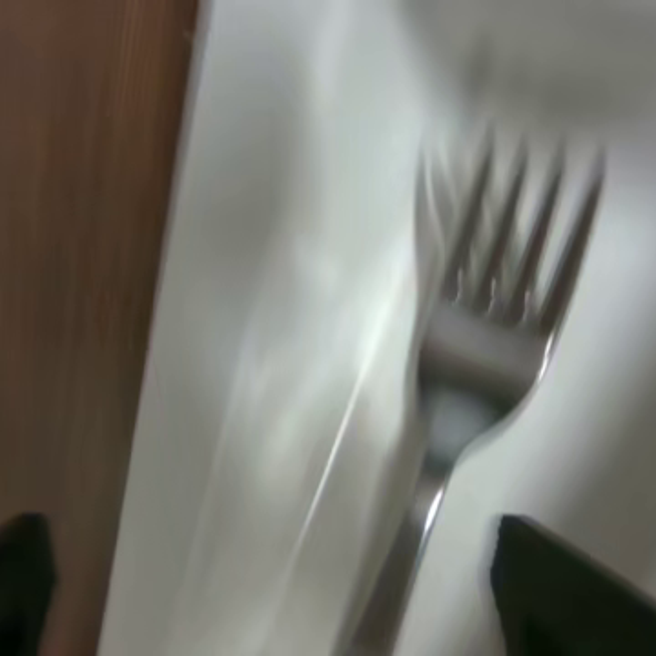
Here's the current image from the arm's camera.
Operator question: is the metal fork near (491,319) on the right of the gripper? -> Yes.
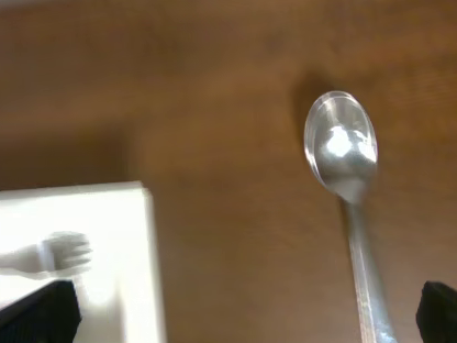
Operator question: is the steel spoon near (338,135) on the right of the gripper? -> Yes.
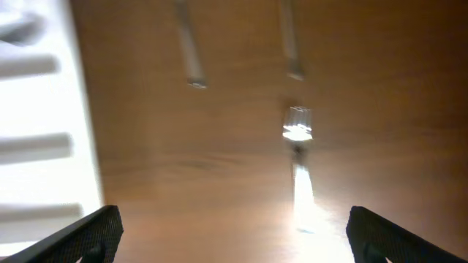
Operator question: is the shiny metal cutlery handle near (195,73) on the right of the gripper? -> No.
